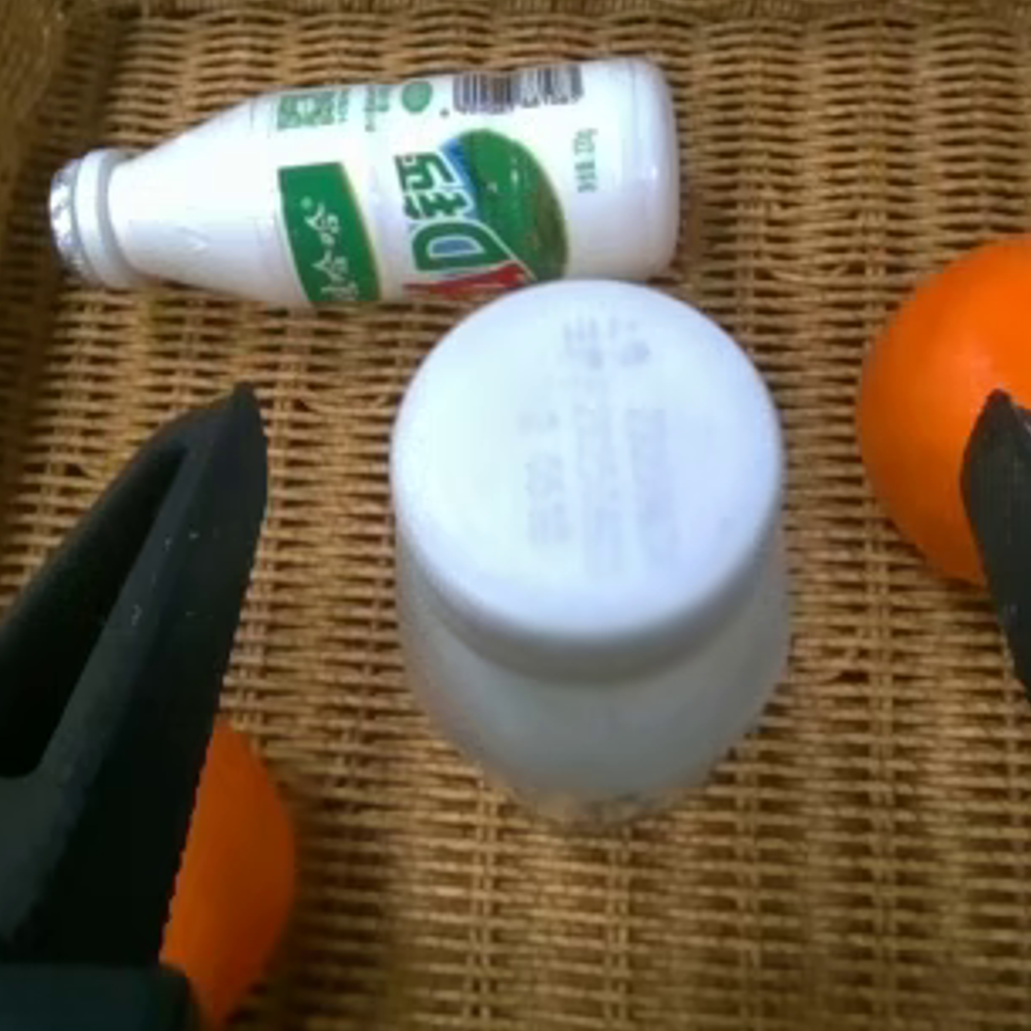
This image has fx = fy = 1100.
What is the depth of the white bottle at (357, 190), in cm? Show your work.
Actual span ≈ 14.6 cm
Endpoints: (51, 215), (674, 165)
Span in pixels = √((674 − 51)² + (215 − 165)²) = 625 px
Depth = focal length × actual span ÷ span in pixels = 1100 × 14.6 ÷ 625 = 25.7 cm
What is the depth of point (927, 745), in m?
0.244
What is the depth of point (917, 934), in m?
0.231
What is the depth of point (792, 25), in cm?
31.2
